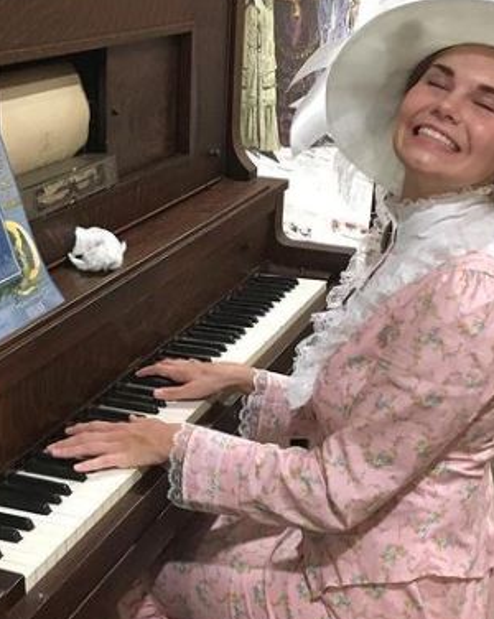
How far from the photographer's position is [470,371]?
1.40 meters

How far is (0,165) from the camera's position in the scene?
152cm

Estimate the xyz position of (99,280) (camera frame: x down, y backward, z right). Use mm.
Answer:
(-45, -1714, -233)

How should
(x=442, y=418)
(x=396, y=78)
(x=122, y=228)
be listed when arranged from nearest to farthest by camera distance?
(x=442, y=418)
(x=396, y=78)
(x=122, y=228)

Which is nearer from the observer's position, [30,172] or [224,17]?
[30,172]

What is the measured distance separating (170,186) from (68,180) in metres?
0.41

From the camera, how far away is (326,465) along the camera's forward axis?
1.48 meters

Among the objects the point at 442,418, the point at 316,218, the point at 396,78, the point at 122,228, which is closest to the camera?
the point at 442,418

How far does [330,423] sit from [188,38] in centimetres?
98

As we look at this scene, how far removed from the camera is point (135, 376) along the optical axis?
6.04 feet

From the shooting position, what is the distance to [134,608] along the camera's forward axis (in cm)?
178

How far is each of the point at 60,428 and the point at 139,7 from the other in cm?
80

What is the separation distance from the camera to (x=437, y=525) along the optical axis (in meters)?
1.54

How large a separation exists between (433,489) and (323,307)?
939 mm

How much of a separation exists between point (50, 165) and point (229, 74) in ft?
2.32

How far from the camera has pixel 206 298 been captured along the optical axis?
7.22 feet

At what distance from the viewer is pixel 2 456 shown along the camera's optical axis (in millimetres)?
1485

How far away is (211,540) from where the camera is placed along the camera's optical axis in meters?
1.73

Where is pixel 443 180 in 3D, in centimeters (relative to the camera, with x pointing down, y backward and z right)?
(-18, -154, 27)

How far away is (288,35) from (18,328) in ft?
12.1

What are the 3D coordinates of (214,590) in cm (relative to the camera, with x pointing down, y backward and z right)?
(43, -165, -5)

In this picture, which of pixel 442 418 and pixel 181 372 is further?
pixel 181 372
